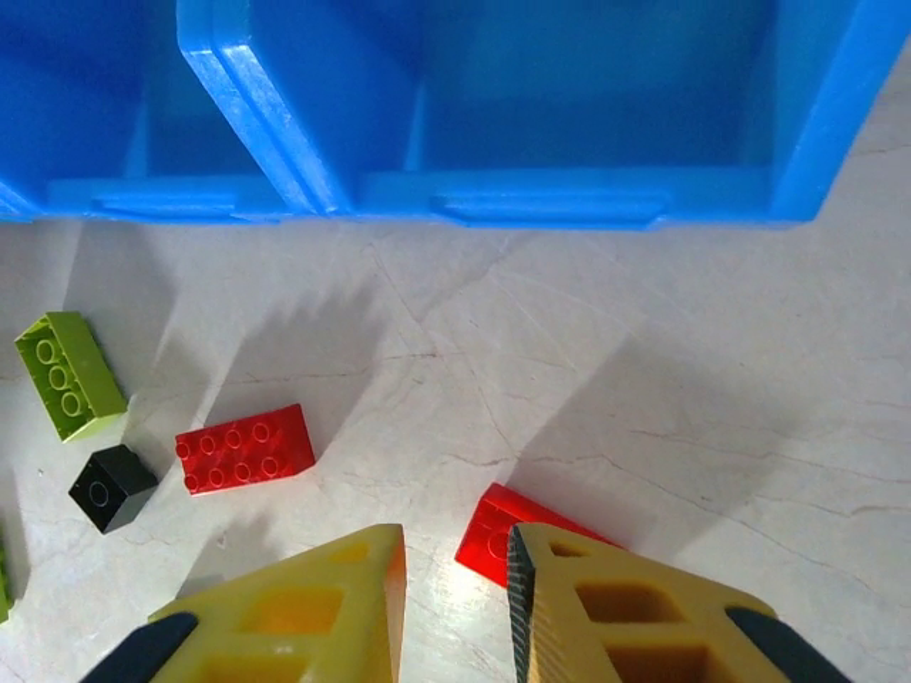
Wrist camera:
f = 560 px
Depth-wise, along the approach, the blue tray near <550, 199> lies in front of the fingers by 107 mm.
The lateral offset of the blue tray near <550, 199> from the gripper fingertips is 29 mm to the right.
